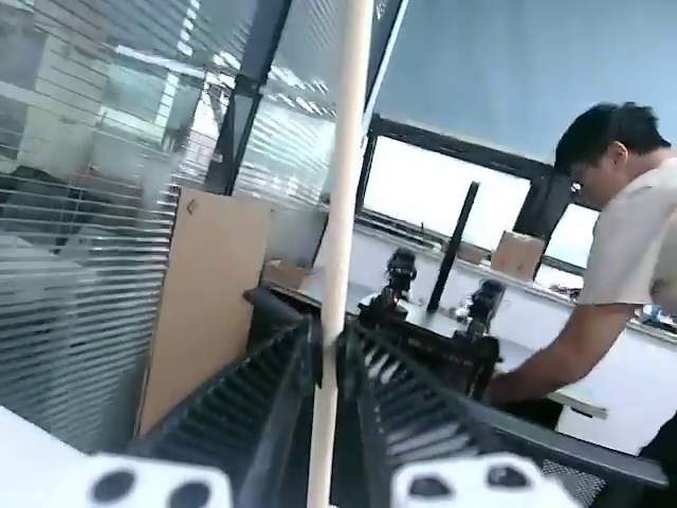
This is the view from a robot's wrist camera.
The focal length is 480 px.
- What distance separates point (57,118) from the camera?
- Roughly 85.3 centimetres from the viewpoint.
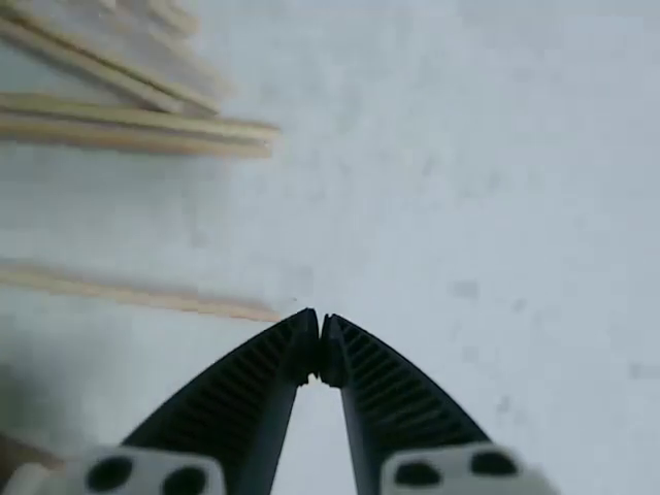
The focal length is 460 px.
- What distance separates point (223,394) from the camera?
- Roughly 9.6 centimetres from the viewpoint.
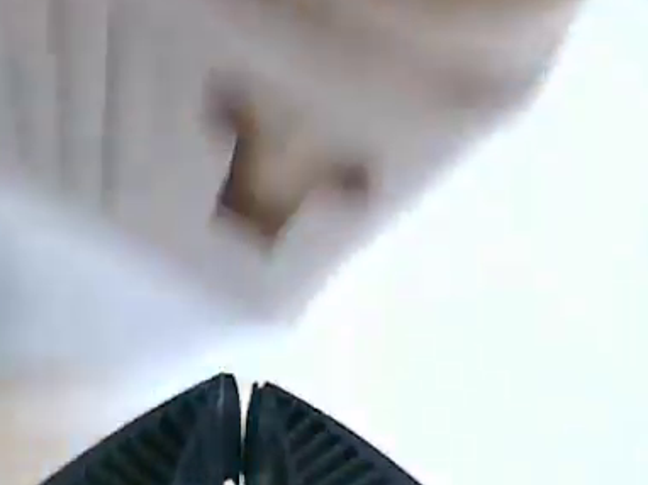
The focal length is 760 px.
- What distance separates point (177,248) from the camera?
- Roughly 26.6 centimetres from the viewpoint.
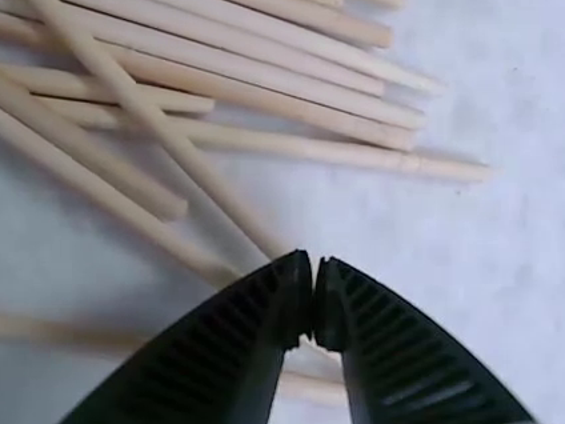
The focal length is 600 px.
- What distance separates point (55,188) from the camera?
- Roughly 13.5 centimetres from the viewpoint.
